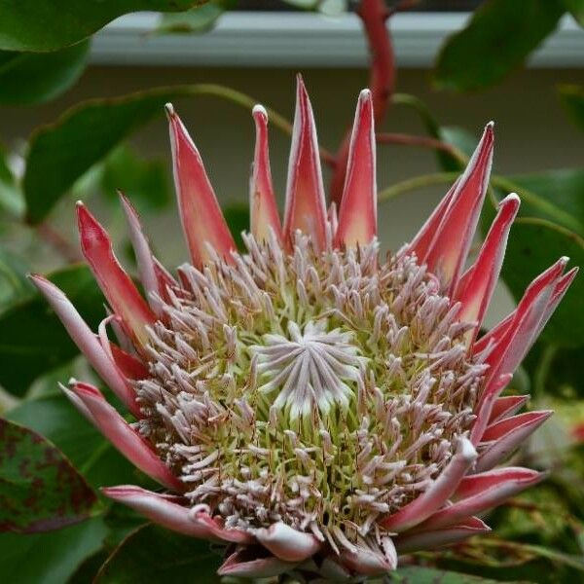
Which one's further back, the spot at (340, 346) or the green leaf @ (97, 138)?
the green leaf @ (97, 138)

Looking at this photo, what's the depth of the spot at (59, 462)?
42.2 cm

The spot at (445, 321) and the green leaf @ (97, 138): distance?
18.7 cm

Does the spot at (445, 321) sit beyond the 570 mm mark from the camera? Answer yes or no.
no

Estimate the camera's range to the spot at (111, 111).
52.6 cm

